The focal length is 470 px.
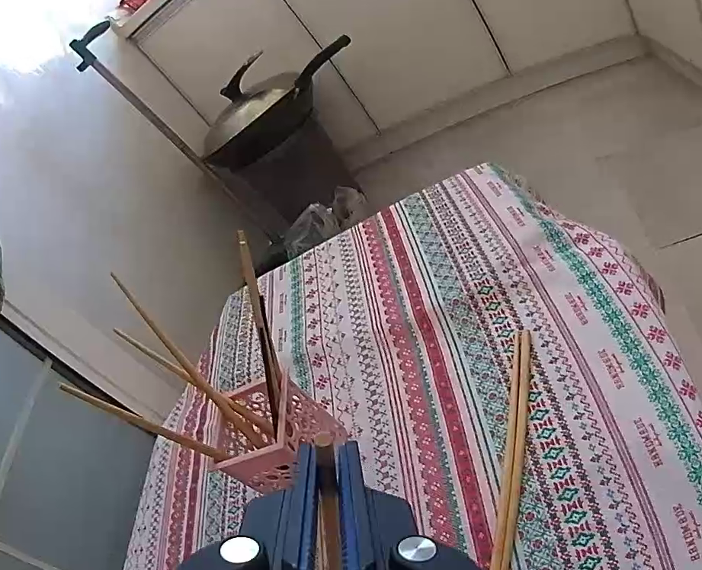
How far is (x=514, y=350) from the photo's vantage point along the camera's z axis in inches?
15.23

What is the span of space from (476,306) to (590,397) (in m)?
0.151

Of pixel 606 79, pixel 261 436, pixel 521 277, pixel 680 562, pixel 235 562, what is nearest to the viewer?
pixel 235 562

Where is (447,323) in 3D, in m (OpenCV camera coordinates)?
(0.094, 0.036, 0.450)

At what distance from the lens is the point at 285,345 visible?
0.566m

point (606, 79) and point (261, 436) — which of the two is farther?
point (606, 79)

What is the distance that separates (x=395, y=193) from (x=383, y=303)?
74.9cm

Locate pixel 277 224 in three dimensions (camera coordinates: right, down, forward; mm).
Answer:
(-194, -163, 1232)

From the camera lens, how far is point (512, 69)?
3.725ft

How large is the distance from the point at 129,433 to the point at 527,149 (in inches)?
40.17

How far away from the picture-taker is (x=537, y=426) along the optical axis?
33.3cm

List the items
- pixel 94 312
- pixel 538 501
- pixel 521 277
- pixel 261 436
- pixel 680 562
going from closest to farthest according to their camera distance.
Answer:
1. pixel 680 562
2. pixel 538 501
3. pixel 261 436
4. pixel 521 277
5. pixel 94 312

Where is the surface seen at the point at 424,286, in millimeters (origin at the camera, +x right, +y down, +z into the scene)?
(78, 0, 501)

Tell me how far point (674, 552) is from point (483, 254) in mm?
344

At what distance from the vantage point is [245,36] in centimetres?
110.4

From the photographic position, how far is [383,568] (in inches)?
2.78

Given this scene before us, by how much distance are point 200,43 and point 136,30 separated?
0.198m

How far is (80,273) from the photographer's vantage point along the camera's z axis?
0.740m

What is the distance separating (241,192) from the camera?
115.0 centimetres

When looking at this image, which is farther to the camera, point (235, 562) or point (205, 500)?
point (205, 500)

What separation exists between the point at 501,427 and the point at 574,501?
90 mm

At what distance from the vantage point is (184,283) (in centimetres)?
98.6

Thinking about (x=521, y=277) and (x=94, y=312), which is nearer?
(x=521, y=277)
